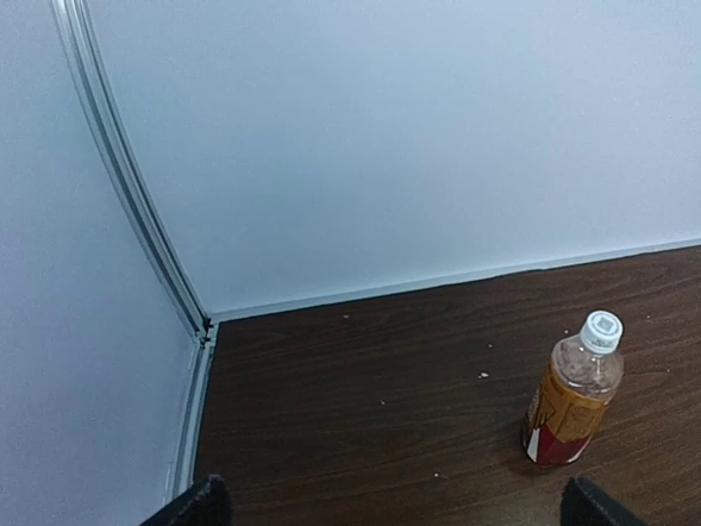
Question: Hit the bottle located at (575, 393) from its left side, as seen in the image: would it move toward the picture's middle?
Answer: no

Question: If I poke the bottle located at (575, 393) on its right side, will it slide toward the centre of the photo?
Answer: yes

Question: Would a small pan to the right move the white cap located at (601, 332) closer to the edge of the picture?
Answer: no

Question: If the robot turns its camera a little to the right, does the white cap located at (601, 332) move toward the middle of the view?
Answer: yes

